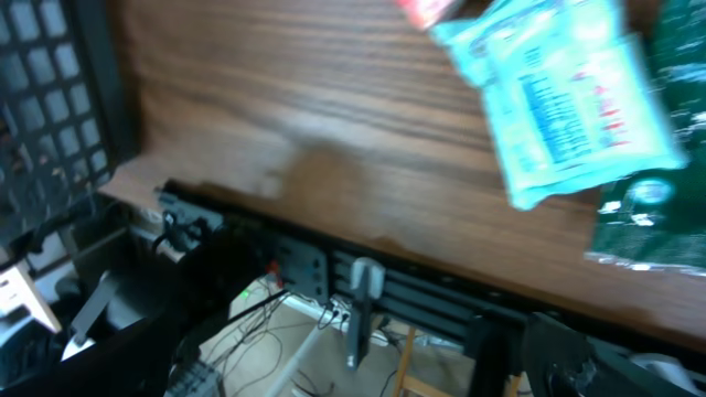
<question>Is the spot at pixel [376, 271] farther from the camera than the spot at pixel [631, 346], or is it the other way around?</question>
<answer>spot at pixel [376, 271]</answer>
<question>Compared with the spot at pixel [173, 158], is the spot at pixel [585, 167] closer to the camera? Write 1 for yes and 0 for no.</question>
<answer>1</answer>
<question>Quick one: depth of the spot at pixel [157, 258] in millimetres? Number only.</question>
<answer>294</answer>
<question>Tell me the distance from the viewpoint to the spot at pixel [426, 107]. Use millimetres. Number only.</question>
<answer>242</answer>
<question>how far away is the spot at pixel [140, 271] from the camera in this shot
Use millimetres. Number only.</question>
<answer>266</answer>
